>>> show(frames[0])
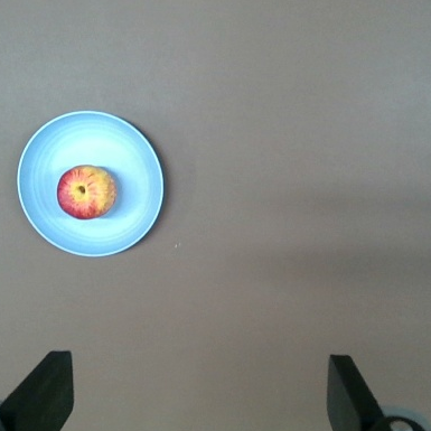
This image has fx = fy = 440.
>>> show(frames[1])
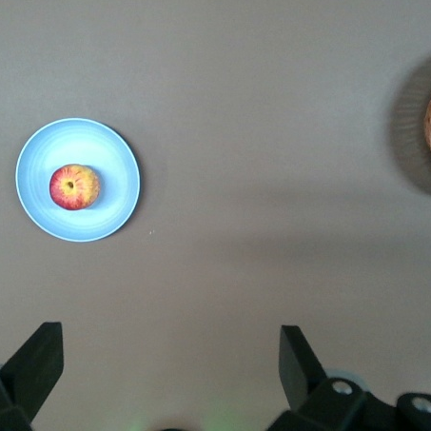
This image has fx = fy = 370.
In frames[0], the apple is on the left.
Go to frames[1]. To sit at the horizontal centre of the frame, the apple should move right.
